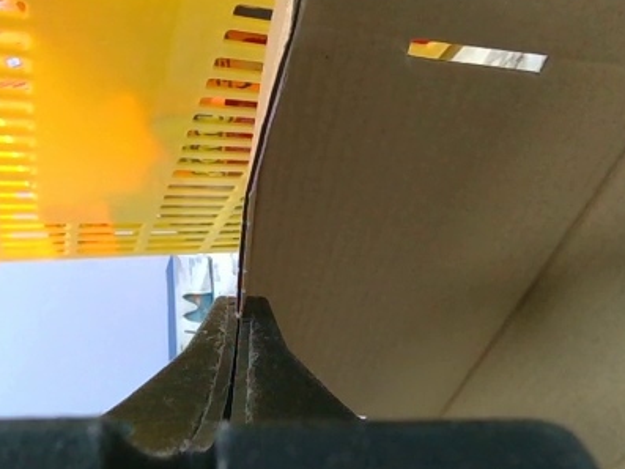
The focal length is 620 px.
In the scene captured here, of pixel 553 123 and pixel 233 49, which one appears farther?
pixel 233 49

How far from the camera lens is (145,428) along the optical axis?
7.4 centimetres

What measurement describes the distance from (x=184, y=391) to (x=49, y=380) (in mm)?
765

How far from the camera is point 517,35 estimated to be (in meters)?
0.14

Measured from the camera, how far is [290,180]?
0.15 metres

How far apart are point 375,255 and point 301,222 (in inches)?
1.12

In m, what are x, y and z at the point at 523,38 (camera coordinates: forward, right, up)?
(0.139, 0.046, 0.043)

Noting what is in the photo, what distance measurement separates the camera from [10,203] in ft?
1.16

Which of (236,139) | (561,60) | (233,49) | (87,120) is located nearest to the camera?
(561,60)

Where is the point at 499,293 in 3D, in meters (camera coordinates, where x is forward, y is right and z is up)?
(0.206, 0.061, -0.019)

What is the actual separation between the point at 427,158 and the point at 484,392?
118 millimetres

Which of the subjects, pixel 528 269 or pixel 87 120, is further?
pixel 87 120

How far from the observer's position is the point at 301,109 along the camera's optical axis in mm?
137

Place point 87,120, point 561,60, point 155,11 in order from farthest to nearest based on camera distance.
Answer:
point 87,120 → point 155,11 → point 561,60

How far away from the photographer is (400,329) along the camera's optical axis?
0.678ft

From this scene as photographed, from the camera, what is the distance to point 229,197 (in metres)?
0.40

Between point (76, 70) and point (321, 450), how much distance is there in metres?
0.25

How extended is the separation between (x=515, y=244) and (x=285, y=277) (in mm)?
71

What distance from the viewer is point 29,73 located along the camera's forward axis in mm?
248

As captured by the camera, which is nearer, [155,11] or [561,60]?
[561,60]

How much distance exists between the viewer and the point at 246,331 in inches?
4.70

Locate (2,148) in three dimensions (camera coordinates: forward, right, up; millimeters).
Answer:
(295, -154, 43)

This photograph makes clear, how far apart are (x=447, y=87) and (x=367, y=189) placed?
32 millimetres
